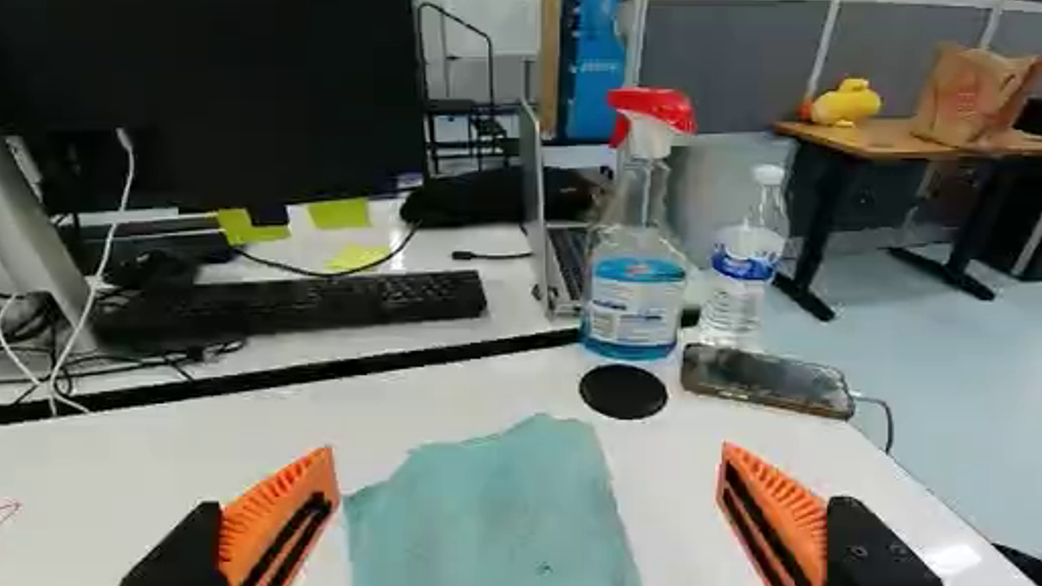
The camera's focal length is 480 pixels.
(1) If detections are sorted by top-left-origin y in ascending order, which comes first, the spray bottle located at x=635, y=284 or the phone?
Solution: the spray bottle
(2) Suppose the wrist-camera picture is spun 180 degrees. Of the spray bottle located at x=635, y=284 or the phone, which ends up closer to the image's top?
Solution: the phone
